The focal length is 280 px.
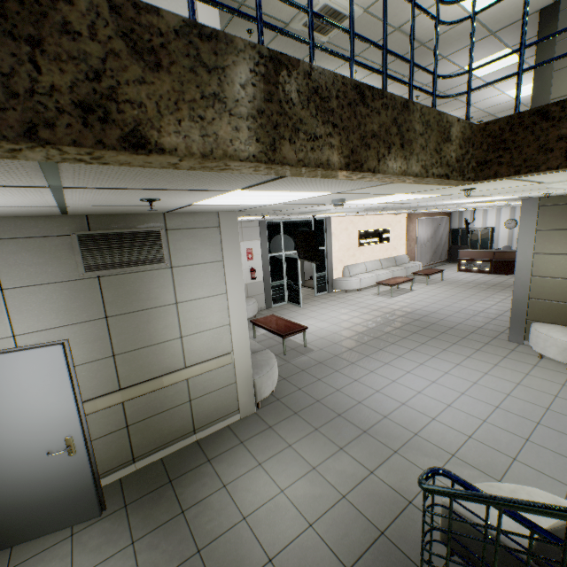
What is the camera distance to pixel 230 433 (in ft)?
14.1

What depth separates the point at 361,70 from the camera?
23.7 ft

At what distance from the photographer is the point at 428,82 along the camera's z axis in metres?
8.12

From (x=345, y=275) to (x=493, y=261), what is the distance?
7.78 metres

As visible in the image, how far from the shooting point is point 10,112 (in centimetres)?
50

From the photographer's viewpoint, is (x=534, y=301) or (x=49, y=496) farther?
(x=534, y=301)

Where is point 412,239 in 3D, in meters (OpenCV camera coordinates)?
(7.33, -2.49, 16.12)

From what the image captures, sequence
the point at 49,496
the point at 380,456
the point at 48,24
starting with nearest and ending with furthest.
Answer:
the point at 48,24
the point at 49,496
the point at 380,456

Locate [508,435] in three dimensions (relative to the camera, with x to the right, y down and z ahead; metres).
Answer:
(3.11, 2.10, 3.92)

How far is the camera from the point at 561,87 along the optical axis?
5.41 meters

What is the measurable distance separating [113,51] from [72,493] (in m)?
4.06

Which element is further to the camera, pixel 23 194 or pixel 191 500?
pixel 191 500

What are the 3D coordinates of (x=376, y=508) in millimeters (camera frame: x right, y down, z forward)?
(1005, 2415, 3049)

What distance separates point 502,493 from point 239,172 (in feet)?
11.1

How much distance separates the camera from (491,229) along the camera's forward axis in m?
16.4

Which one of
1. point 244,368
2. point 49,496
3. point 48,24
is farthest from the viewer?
point 244,368

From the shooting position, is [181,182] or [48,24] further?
[181,182]

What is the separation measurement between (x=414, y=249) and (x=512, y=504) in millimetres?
16267

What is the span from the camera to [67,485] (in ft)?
9.70

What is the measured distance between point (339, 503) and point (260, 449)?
4.16 ft

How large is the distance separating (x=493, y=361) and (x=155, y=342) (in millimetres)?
6465

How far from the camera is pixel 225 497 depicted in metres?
3.28

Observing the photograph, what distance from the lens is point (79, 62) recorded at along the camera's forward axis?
55cm
